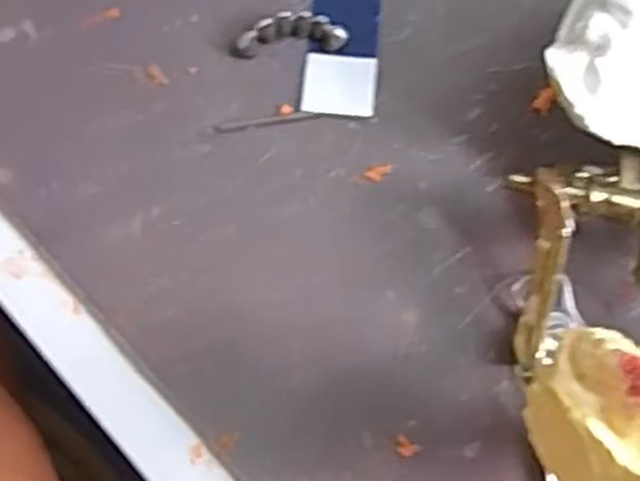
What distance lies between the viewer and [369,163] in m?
0.262

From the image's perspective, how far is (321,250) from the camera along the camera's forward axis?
257mm

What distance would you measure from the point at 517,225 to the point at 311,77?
74mm

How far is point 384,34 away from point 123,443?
0.141 meters

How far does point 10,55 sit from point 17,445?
0.376ft

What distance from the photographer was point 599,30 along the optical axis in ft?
0.726

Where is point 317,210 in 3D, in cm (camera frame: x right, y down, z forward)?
(-0.1, -0.9, 25.9)

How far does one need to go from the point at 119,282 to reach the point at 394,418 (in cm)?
8.6

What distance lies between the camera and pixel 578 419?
0.602ft

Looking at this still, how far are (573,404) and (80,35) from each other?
177mm

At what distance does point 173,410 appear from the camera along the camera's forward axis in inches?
9.88

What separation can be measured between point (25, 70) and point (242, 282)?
0.302 feet

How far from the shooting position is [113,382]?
25.3cm

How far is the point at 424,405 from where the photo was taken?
0.820 ft

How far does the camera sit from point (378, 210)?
10.22 inches

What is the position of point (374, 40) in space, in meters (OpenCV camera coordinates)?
(0.016, -0.060, 0.267)

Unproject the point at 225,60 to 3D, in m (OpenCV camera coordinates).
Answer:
(-0.029, -0.054, 0.267)

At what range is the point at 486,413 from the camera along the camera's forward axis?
0.250m
